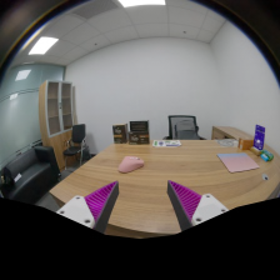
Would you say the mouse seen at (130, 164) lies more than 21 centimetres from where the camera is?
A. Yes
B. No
A

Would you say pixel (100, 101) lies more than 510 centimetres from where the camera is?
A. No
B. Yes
A

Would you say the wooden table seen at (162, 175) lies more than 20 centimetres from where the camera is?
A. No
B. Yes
B

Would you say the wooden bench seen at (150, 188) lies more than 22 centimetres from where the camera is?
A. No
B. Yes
B

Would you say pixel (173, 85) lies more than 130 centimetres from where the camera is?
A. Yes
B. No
A

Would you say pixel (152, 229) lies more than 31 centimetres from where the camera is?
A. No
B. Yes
A

